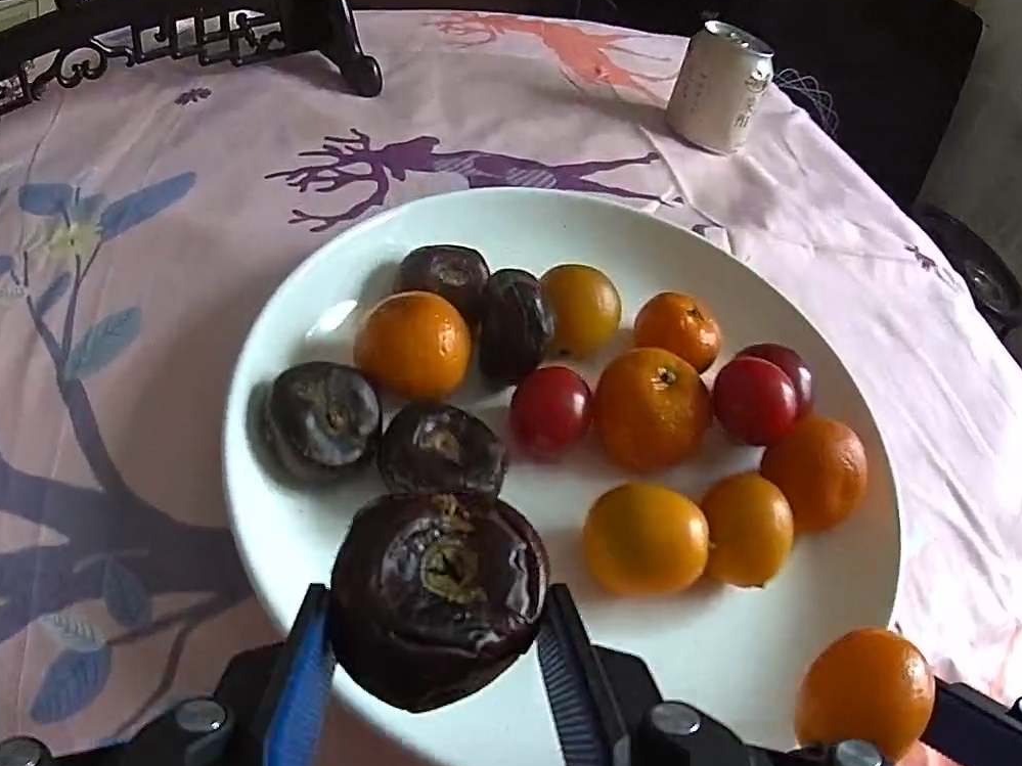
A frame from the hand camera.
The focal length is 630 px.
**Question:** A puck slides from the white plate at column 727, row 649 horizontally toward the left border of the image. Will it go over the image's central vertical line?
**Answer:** yes

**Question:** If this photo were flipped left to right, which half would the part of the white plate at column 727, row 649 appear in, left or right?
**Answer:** left

